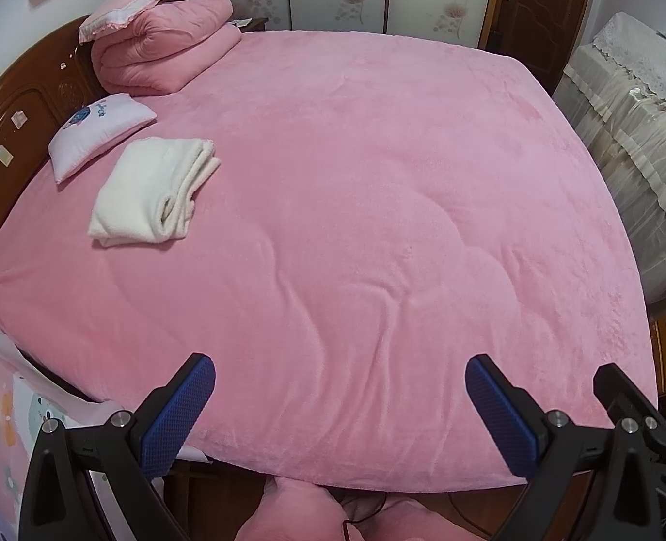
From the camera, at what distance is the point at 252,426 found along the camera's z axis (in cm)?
36.3

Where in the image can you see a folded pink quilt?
[165,46]

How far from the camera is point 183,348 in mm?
430

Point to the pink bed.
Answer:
(373, 201)

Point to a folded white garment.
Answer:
(152, 189)

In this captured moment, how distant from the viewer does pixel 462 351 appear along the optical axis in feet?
1.347

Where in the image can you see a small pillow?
[99, 131]

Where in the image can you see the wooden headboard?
(9, 123)

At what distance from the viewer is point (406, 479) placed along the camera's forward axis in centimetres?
33.3

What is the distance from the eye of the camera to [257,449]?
1.157 ft
